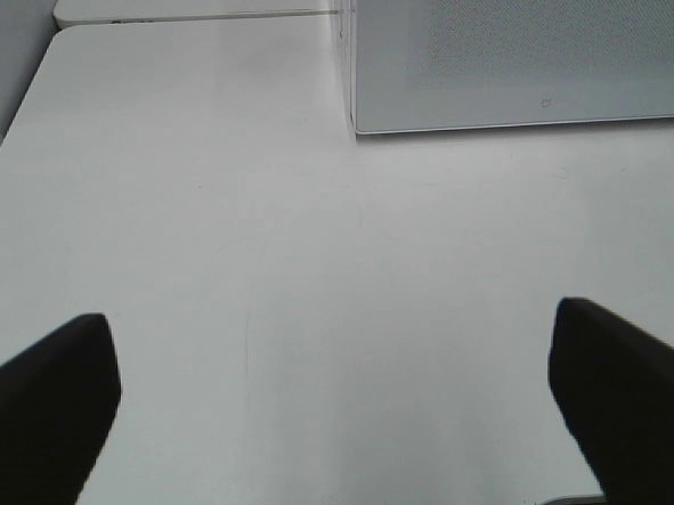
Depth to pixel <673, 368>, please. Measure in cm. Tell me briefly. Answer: Around 9.1 cm.
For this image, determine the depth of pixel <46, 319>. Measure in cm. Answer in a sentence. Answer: It's about 42.8 cm away.
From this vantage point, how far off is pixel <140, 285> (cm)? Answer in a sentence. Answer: Pixel <140, 285> sits about 44.6 cm away.
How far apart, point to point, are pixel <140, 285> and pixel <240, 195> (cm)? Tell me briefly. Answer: approx 11.8 cm
